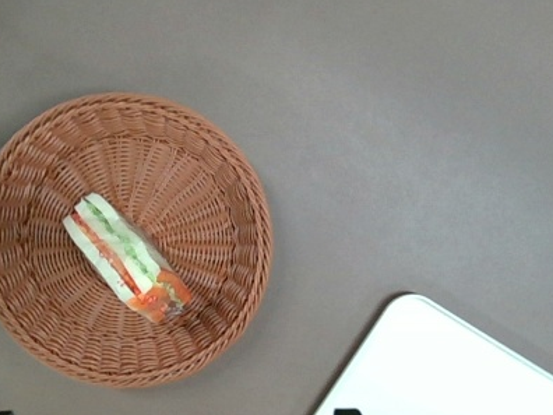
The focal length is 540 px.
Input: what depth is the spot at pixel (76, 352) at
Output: 54.1 cm
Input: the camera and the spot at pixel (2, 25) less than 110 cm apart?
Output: yes
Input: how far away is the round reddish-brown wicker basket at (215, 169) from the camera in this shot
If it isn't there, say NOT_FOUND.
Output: 55.5 cm
